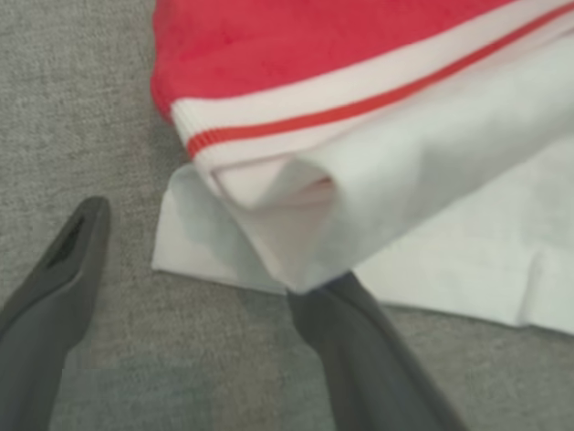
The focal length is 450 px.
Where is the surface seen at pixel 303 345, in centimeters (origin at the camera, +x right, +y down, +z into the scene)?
(0.3, 2.8, 10.3)

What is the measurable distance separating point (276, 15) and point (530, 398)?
0.101 metres

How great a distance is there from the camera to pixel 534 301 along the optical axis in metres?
0.116

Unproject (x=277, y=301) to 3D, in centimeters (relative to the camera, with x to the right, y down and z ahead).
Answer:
(-0.2, 1.9, 10.3)

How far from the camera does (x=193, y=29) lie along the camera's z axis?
8.2 cm

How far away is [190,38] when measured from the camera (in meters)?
0.081

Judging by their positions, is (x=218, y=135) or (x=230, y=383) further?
(x=230, y=383)

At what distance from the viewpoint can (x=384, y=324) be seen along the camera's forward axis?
7.9 centimetres

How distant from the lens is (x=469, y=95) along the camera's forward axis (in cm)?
7.3

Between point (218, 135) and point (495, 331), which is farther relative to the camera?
point (495, 331)

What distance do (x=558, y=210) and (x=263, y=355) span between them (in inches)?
2.99

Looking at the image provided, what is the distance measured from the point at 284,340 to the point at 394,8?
2.88 inches

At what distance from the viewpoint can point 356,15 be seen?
0.093m

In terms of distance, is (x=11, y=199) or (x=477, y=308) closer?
(x=11, y=199)

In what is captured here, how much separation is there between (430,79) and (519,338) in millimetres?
64

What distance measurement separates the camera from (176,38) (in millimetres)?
81

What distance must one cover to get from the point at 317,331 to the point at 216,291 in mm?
25

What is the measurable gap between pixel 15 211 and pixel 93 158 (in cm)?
2.2

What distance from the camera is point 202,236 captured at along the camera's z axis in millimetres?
98

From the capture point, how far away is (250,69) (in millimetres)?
83

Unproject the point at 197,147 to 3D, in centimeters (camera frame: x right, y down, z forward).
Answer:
(-1.5, -1.2, 7.5)
